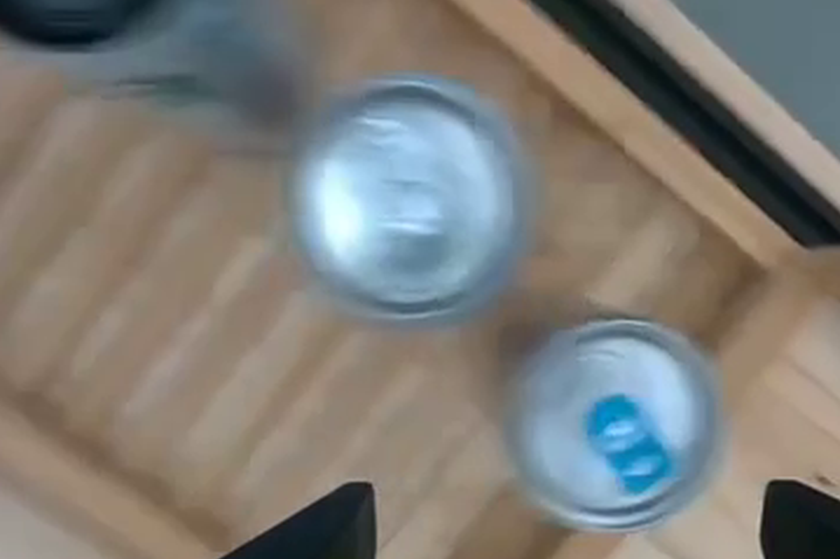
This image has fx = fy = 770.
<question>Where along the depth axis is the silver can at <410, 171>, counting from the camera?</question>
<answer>approx. 17.7 cm</answer>
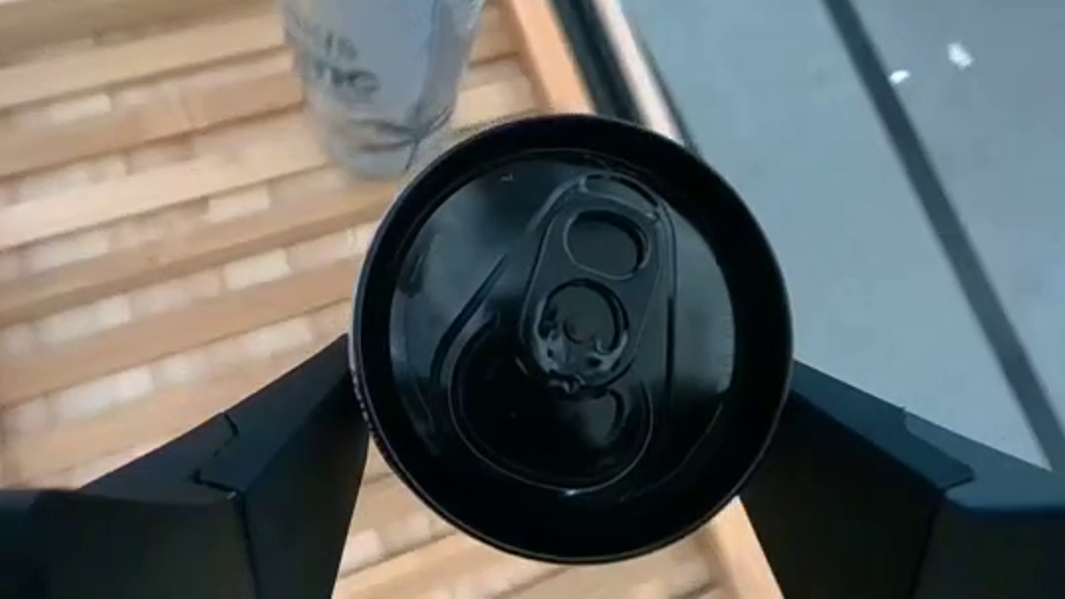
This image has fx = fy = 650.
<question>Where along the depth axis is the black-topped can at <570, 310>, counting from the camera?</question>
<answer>approx. 8.5 cm</answer>
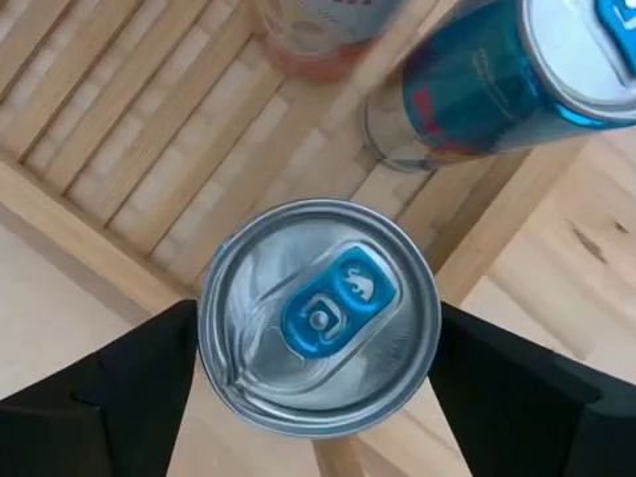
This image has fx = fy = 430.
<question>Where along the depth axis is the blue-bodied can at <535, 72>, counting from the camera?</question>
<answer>approx. 9.7 cm</answer>
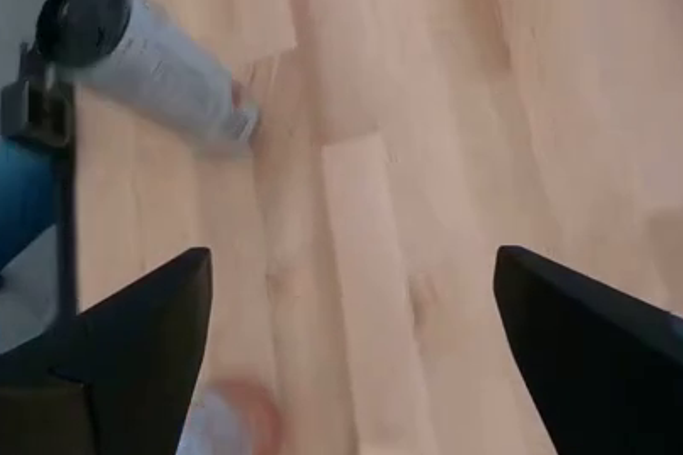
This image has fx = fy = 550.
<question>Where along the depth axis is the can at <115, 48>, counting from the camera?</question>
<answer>approx. 25.5 cm</answer>
